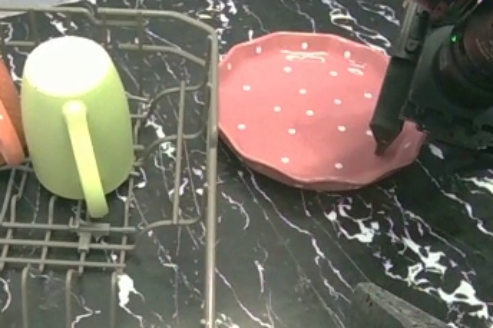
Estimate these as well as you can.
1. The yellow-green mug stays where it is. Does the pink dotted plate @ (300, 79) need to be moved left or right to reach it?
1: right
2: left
2
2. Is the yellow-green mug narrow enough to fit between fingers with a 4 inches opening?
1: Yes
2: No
1
